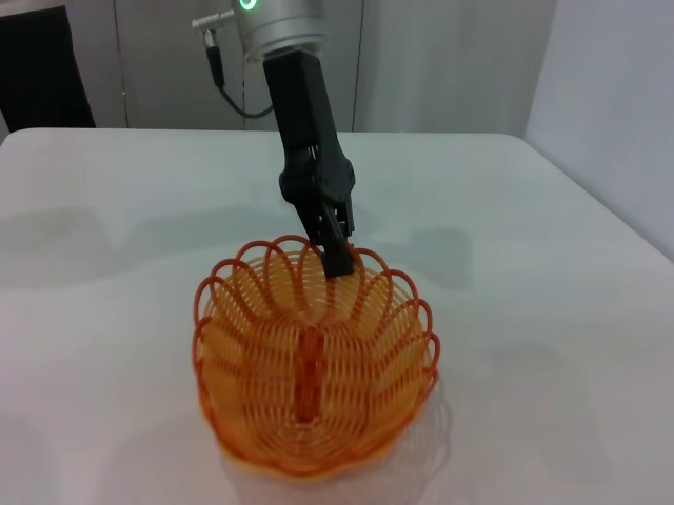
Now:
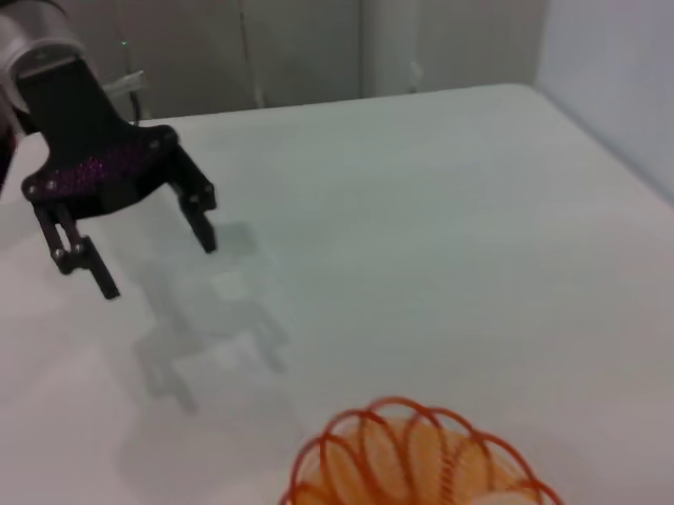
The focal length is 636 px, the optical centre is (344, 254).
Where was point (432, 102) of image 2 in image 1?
[422, 143]
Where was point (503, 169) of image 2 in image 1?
[489, 204]
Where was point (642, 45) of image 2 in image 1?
[628, 97]
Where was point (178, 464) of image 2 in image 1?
[132, 436]
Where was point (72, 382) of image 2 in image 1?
[27, 350]
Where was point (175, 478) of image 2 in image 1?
[127, 449]
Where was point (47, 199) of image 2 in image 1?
moved
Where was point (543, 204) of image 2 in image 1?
[527, 237]
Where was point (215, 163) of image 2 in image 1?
[203, 172]
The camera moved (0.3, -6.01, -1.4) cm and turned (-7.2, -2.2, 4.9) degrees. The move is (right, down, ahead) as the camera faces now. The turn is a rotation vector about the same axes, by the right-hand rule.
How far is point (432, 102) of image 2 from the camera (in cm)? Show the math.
Same point in image 1: (422, 143)
Lens distortion: small
Without the rotation = (422, 143) rotated by (7.2, 2.2, -4.9) degrees = (436, 50)
Disparity in y = 50 - 102 = -52 px
Pixels from centre = 50 - 254 = -204 px
Depth = (focal length * move down - pixels from centre * move ahead) / disparity = (636 * (-6.01) - (-204) * (-1.4)) / (-52) = (-3822.36 - 285.6) / (-52) = -4107.96 / (-52) = 79.0 cm
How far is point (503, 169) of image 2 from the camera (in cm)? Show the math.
Same point in image 1: (489, 204)
Lens distortion: small
Without the rotation = (489, 204) rotated by (7.2, 2.2, -4.9) degrees = (510, 108)
Disparity in y = 108 - 169 = -61 px
Pixels from centre = 108 - 254 = -146 px
Depth = (focal length * move down - pixels from centre * move ahead) / disparity = (636 * (-6.01) - (-146) * (-1.4)) / (-61) = (-3822.36 - 204.4) / (-61) = -4026.76 / (-61) = 66.0 cm
